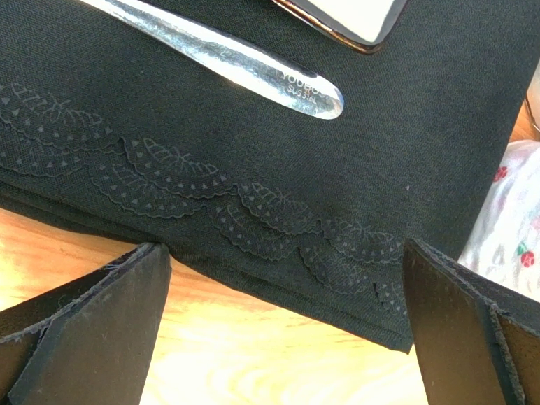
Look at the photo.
<question>Tell me the distance between the spot at [18, 327] and the metal utensil at [200, 38]. I need it in mm.</question>
<answer>103 mm</answer>
<question>At what distance from the camera does the spot at [312, 229] appear? I need it in mm.</question>
<answer>169 mm</answer>
<question>what depth is the spot at [536, 313] at
I need it in mm.</question>
<answer>87 mm</answer>
